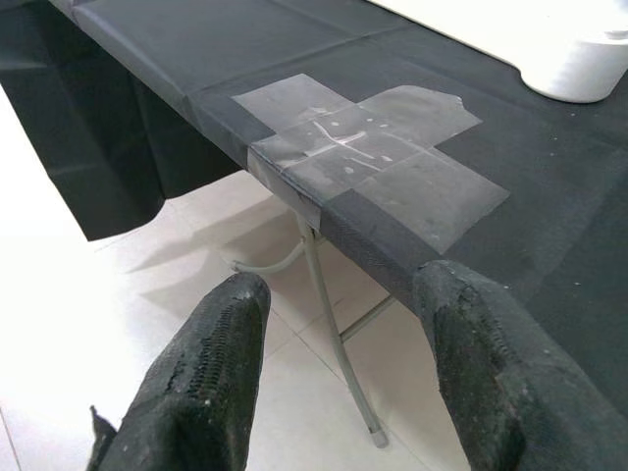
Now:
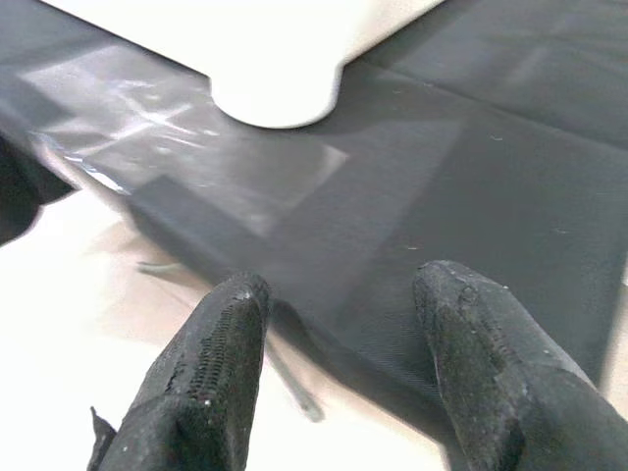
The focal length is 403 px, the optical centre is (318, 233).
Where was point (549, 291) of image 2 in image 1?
out of view
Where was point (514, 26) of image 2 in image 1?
out of view
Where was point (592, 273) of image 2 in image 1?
out of view
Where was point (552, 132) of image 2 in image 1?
out of view
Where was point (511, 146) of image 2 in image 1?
out of view
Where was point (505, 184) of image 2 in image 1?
out of view
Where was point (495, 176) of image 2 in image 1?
out of view
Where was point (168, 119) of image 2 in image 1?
[340, 145]
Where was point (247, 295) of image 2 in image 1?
on the gripper
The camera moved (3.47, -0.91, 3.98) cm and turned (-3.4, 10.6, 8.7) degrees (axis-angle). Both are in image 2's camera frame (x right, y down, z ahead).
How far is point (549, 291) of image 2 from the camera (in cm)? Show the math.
Same point in image 1: out of view, so can't triangulate
Depth by eye: about 12.6 cm
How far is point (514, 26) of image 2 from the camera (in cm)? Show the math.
Same point in image 1: out of view, so can't triangulate
Depth by eye: about 28.9 cm
